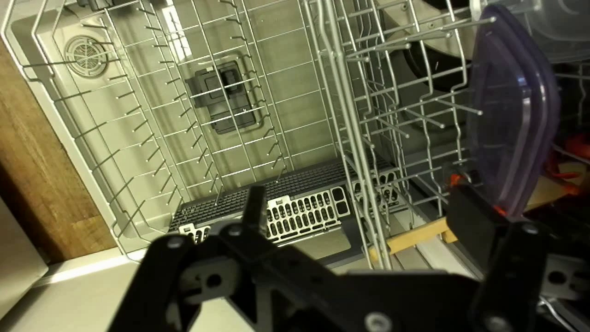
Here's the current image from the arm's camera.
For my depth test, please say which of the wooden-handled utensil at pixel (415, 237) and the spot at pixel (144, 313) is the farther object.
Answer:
the wooden-handled utensil at pixel (415, 237)
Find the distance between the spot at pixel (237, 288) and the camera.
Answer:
11.7 cm
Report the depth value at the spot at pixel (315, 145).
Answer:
77.3 cm
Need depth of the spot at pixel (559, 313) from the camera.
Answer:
36.5 cm
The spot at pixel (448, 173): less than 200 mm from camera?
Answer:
no
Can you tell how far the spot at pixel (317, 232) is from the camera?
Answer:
62.7 cm
